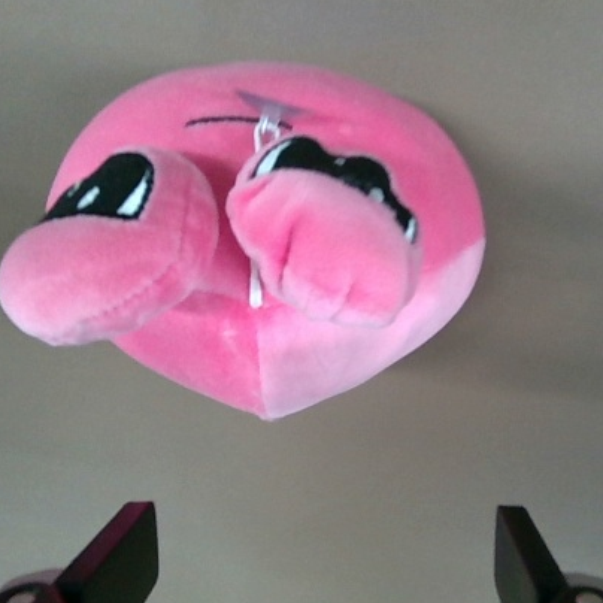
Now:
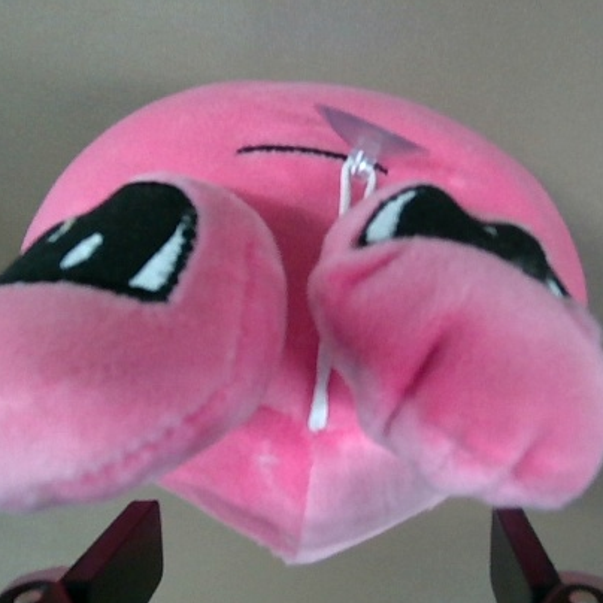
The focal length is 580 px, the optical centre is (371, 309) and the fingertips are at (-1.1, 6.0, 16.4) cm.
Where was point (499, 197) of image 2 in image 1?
[379, 137]
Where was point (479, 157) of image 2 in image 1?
[366, 109]
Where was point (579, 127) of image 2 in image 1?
[478, 71]
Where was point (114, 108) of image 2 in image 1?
[100, 93]
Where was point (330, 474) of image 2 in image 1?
[271, 337]
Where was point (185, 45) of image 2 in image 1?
[151, 36]
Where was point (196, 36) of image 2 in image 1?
[158, 27]
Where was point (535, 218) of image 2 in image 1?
[412, 149]
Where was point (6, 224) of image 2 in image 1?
[27, 198]
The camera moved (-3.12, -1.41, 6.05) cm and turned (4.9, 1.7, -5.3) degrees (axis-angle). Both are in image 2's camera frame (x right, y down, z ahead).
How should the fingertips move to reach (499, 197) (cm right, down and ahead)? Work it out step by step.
Match in image 1: (379, 137)
Lens distortion: small
Corrected for the turn = (379, 137) rotated by (-4.9, -1.7, 5.3) degrees = (375, 190)
Parallax in x = 375 − 499 = -124 px
Pixels from centre = 375 − 371 = 4 px
Depth = (focal length × move right − pixels from centre × move ahead) ÷ parallax = (580 × (-3.12) − 4 × 6.05) ÷ (-124) = (-1809.6 − 24.2) ÷ (-124) = -1833.8 ÷ (-124) = 14.8 cm
Right of the camera = (x − centre x) × depth ÷ focal length = (499 − 371) × 14.8 ÷ 580 = 3.3 cm
Down from the camera = (y − centre y) × depth ÷ focal length = (197 − 309) × 14.8 ÷ 580 = -2.9 cm
From the fingertips = (right, down, depth) − fingertips = (3.3, -2.9, 14.8) − (-1.1, 6.0, 16.4) = (4.4, -8.9, -1.6) cm
Between the fingers? no
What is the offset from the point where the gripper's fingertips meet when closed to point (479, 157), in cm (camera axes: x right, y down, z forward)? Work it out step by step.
Match in image 1: (366, 109)
Lens distortion: small
Corrected for the turn = (366, 109) rotated by (-4.9, -1.7, 5.3) degrees = (365, 163)
Parallax in x = 365 − 479 = -114 px
Pixels from centre = 365 − 371 = -6 px
Depth = (focal length × move right − pixels from centre × move ahead) ÷ parallax = (580 × (-3.12) − (-6) × 6.05) ÷ (-114) = (-1809.6 − (-36.3)) ÷ (-114) = -1773.3 ÷ (-114) = 15.6 cm
Right of the camera = (x − centre x) × depth ÷ focal length = (479 − 371) × 15.6 ÷ 580 = 2.9 cm
Down from the camera = (y − centre y) × depth ÷ focal length = (157 − 309) × 15.6 ÷ 580 = -4.1 cm
From the fingertips = (right, down, depth) − fingertips = (2.9, -4.1, 15.6) − (-1.1, 6.0, 16.4) = (4.0, -10.1, -0.8) cm
Between the fingers? no
